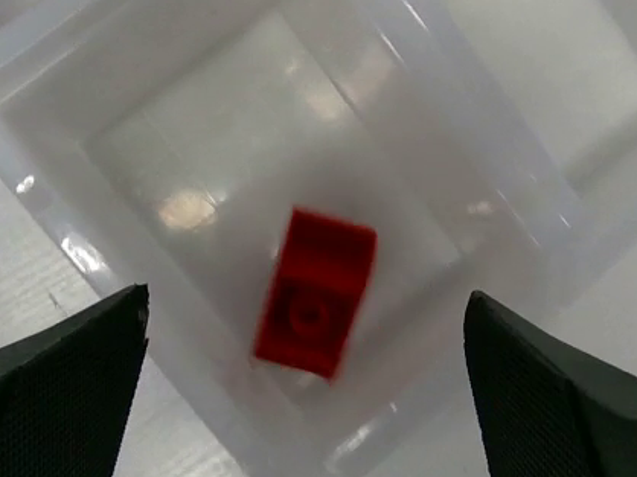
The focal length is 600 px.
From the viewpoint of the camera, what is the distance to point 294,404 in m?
0.249

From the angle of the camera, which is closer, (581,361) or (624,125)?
(581,361)

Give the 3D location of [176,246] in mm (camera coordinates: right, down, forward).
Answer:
(-58, 3, 244)

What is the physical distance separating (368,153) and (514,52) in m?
0.078

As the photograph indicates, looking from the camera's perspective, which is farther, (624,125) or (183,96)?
(624,125)

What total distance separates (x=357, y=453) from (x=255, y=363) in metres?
0.053

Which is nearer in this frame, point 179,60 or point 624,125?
point 179,60

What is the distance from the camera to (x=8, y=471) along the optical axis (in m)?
0.087

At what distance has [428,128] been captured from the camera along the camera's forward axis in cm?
19.0

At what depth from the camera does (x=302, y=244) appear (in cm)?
21.9

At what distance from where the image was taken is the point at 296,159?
9.76 inches

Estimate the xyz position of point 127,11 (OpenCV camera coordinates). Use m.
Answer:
(-0.053, -0.063, 0.165)

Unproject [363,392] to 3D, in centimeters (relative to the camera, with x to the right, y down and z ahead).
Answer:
(1.8, 6.1, 23.6)

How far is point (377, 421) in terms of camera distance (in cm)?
21.6

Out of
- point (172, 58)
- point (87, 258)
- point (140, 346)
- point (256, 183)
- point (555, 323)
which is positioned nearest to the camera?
point (140, 346)

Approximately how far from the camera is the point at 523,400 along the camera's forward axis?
104mm

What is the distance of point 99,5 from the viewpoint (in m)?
0.161

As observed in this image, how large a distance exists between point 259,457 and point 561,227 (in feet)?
0.377

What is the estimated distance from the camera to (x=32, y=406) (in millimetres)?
94

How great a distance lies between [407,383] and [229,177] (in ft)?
0.353

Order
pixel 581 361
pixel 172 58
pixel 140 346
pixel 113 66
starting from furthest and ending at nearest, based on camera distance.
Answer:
pixel 172 58
pixel 113 66
pixel 140 346
pixel 581 361

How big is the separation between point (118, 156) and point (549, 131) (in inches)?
7.22

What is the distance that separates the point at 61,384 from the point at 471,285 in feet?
0.606
